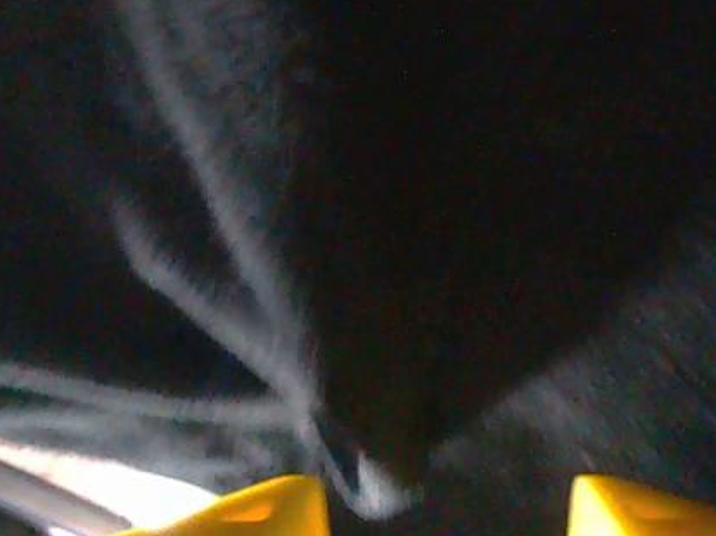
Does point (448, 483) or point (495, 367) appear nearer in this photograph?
point (495, 367)

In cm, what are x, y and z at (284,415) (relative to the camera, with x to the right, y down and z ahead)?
(-1.0, 2.0, 9.4)

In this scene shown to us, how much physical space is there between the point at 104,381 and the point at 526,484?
0.06 m

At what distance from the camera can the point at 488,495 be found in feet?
0.35

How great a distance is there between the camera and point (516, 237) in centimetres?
7.4

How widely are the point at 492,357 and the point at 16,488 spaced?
21.8 cm

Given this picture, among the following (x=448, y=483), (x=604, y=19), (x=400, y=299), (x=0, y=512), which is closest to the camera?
(x=604, y=19)

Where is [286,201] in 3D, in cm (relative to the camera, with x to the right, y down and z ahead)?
(-0.8, -0.8, 8.0)

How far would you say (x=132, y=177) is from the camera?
0.306 feet

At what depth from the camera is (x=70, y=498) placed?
0.748 ft

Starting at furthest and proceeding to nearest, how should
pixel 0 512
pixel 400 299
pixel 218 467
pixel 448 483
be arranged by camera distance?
pixel 0 512 > pixel 218 467 > pixel 448 483 > pixel 400 299

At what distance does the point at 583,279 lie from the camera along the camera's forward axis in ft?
0.24

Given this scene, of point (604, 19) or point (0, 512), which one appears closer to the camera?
point (604, 19)

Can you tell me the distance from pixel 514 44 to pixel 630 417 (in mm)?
50

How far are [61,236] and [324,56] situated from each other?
0.157 feet

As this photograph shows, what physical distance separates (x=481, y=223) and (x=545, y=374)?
24 millimetres

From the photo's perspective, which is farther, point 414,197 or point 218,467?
point 218,467

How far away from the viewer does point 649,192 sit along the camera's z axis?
0.07m

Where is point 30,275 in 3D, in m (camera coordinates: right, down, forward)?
(-0.044, 0.001, 0.096)

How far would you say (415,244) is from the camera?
0.08 meters

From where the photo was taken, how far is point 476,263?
0.256 feet

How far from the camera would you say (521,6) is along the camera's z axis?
0.198ft

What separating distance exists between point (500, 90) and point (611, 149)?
12mm
